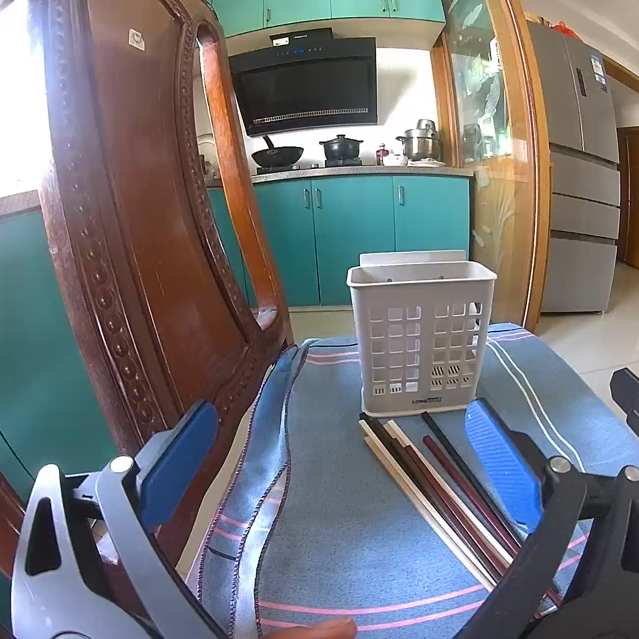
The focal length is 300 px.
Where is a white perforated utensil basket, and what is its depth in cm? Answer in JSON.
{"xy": [421, 318], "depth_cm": 26.6}
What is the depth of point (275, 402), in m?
0.32
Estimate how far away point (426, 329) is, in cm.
27.1
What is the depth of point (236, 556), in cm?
16.1
